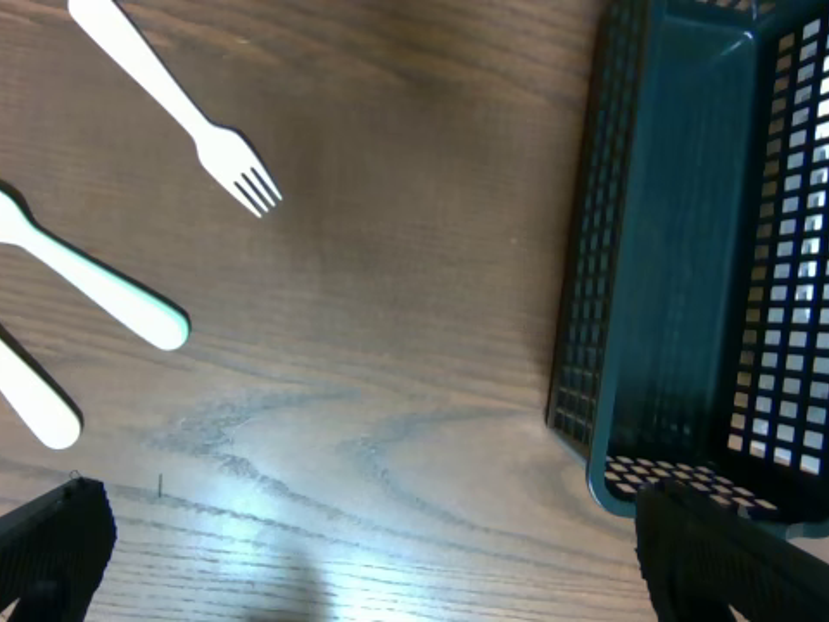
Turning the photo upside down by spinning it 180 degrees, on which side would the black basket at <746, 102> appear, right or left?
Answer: Left
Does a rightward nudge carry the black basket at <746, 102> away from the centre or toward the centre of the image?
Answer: Away from the centre
